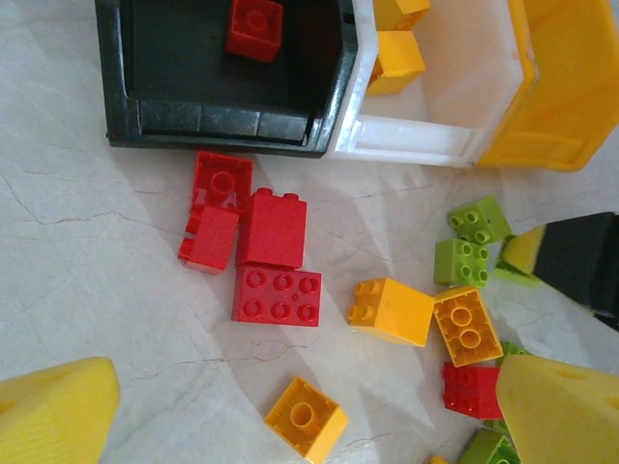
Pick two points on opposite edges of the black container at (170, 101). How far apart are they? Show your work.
Physical span ≈ 12.0 cm
Opposite edges: (103, 78), (348, 78)
Apparent span = 348 − 103 = 245 px
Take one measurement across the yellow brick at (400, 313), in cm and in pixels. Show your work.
Physical span ≈ 4.9 cm
Opposite edges: (355, 296), (429, 325)
Apparent span = √((429 − 355)² + (325 − 296)²) = 79 px
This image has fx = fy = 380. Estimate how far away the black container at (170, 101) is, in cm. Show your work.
Depth = focal length × physical span / apparent span = 380 × 12.0 / 245 = 18.6 cm
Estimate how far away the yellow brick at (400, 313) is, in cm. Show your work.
Depth = focal length × physical span / apparent span = 380 × 4.9 / 79 = 23.6 cm
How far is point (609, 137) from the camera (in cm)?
40.5
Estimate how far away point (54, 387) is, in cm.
7.3
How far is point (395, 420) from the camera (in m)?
0.248
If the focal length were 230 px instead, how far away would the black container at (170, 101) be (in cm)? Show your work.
Depth = focal length × physical span / apparent span = 230 × 12.0 / 245 = 11.3 cm
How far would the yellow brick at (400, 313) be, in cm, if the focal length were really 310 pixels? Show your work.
Depth = focal length × physical span / apparent span = 310 × 4.9 / 79 = 19.2 cm
